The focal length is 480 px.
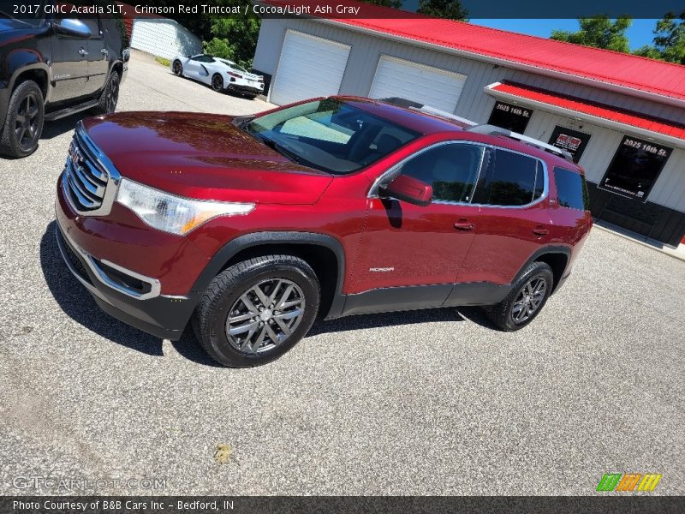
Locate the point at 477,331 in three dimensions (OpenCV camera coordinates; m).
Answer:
(1.35, 0.74, 4.83)

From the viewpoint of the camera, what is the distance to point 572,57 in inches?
686

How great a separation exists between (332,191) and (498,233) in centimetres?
174

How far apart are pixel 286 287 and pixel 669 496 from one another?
9.84 feet

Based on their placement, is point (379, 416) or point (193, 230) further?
point (379, 416)

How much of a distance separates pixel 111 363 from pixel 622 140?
15.0m

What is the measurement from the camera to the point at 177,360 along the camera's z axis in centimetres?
312

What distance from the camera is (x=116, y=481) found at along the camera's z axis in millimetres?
2223

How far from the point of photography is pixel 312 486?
99.3 inches

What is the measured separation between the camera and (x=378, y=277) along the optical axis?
3469 millimetres

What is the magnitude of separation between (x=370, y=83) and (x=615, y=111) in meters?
8.40

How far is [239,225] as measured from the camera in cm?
268

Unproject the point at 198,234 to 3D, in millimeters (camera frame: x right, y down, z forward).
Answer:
(-778, -122, 2598)

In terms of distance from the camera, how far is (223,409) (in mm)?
2822

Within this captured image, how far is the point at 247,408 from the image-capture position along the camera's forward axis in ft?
9.45

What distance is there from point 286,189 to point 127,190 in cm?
88

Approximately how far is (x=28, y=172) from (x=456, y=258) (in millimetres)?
4520

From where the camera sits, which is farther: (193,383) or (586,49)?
(586,49)

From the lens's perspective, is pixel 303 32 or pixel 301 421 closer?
pixel 301 421

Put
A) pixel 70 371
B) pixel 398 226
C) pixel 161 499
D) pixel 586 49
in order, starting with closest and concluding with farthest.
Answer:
pixel 161 499 → pixel 70 371 → pixel 398 226 → pixel 586 49

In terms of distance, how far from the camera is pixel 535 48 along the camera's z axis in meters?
18.6

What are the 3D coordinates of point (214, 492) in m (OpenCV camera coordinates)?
(-0.62, 1.13, 2.32)

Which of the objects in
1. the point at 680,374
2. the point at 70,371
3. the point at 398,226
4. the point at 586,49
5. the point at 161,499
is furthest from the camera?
the point at 586,49
